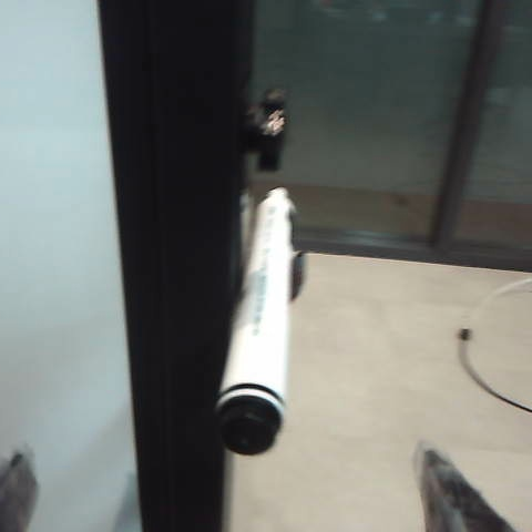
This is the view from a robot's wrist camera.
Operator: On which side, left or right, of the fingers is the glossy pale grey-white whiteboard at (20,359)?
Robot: Going by the photo, left.
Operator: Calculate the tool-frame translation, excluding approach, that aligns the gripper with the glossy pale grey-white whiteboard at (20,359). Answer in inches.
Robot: Shift 3.4 in to the left and 1.8 in down.
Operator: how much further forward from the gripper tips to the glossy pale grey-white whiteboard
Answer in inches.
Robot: 3.1 in in the pointing direction.
